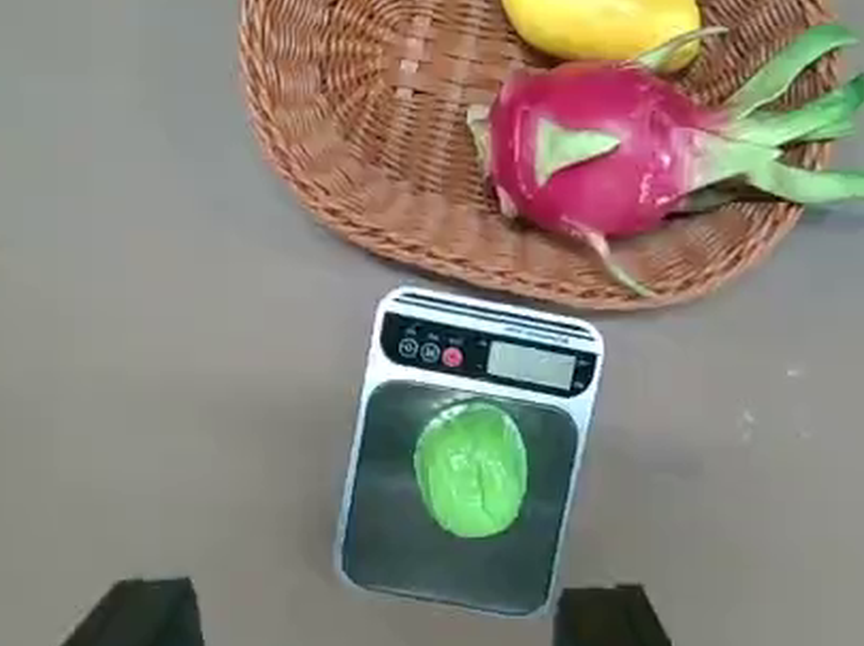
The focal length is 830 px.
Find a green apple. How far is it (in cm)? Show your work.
Pixel: (472, 465)
Opposite edges: (416, 478), (525, 462)
Size in pixels = √((525 − 416)² + (478 − 462)²) = 110 px
Physical size ≈ 6.4 cm
Depth = focal length × physical size ÷ size in pixels = 830 × 6.4 ÷ 110 = 48.3 cm
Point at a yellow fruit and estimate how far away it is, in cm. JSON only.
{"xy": [594, 5], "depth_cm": 45.7}
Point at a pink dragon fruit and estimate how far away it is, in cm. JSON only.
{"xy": [604, 150], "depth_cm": 40.1}
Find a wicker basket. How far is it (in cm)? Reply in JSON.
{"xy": [370, 45], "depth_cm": 52.1}
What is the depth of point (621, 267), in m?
0.493
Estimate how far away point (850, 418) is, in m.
0.546
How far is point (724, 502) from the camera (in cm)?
55.5
